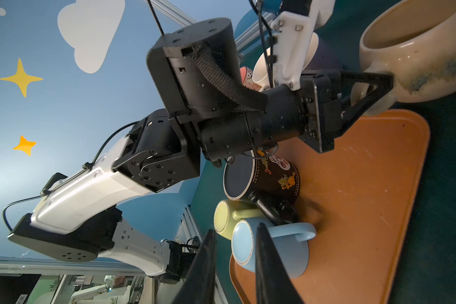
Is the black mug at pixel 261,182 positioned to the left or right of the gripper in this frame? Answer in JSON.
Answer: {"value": "right"}
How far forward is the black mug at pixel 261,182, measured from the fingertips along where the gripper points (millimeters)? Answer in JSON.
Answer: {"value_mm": 168}
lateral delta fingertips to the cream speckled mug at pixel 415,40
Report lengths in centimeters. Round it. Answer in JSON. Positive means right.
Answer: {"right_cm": 17}
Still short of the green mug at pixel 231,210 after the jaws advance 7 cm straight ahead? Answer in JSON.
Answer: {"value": true}
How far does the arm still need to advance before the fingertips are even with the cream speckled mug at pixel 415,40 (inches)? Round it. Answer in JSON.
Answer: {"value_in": 5}
